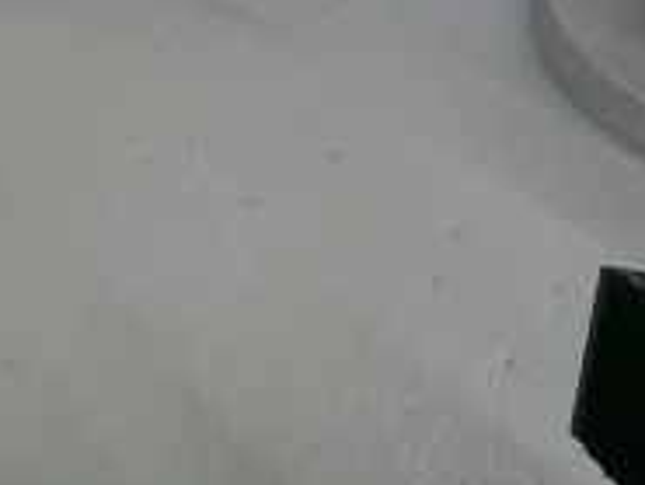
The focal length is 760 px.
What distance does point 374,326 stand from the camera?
185mm

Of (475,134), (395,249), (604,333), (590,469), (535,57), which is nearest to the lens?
(604,333)

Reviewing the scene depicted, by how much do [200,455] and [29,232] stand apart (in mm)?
84

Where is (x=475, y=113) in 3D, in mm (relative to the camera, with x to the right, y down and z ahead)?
(45, -39, 247)

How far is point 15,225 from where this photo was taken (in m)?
0.200

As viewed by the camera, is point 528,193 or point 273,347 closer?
point 273,347

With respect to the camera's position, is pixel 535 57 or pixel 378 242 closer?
pixel 378 242

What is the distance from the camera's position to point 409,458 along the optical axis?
0.161 m

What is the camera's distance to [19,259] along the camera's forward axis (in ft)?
0.627

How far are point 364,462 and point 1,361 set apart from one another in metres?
0.086

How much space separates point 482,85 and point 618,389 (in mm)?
171

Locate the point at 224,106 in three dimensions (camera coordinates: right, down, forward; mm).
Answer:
(-32, -43, 243)

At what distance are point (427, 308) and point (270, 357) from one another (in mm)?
41

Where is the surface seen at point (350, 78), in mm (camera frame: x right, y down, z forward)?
(8, -53, 258)

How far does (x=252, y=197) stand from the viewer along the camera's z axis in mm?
214

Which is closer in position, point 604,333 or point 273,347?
point 604,333

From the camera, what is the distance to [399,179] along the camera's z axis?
22.3 cm

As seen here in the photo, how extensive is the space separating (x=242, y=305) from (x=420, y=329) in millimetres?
42

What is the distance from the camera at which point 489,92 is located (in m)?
0.255

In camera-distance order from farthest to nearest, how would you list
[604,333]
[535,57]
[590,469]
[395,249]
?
[535,57], [395,249], [590,469], [604,333]

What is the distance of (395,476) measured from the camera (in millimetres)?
158

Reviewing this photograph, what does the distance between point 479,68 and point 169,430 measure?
0.542 feet

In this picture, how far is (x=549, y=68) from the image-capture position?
0.263 meters
